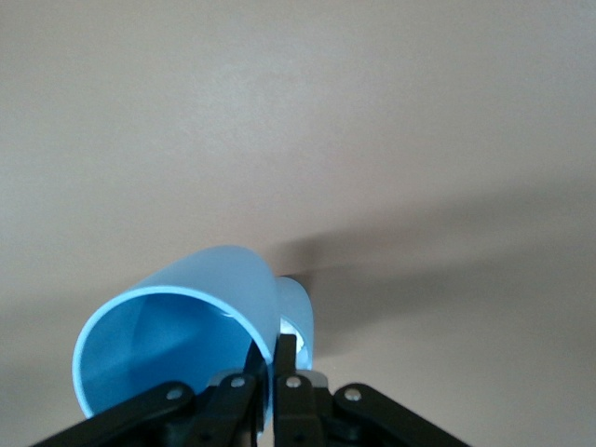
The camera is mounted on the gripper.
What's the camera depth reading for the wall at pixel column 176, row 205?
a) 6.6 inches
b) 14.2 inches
b
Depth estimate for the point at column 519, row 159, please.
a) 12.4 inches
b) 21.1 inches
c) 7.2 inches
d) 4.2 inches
a
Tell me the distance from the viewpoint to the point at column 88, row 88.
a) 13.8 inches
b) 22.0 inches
a
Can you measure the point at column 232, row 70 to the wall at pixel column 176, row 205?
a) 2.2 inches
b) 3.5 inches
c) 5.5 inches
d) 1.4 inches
c
